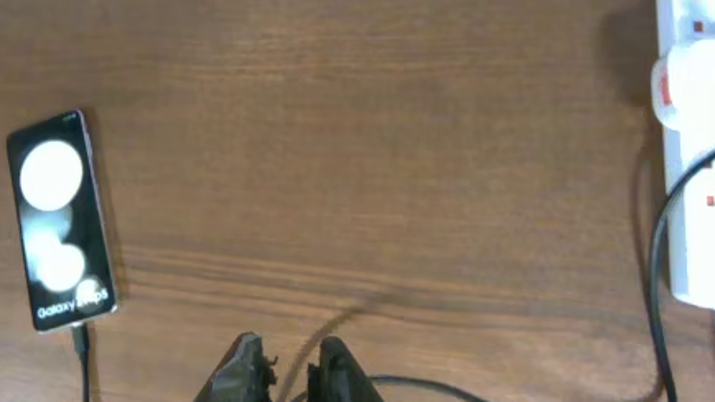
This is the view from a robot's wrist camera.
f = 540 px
[request] Distance of the phone at column 46, row 147 from the lens? Answer in a sentence.
[reply] The distance from the camera to the phone at column 46, row 147 comes out to 432 millimeters.
[request] Check the length of the phone at column 46, row 147. Answer in a sentence.
[reply] The estimate for the length of the phone at column 46, row 147 is 163 millimeters.
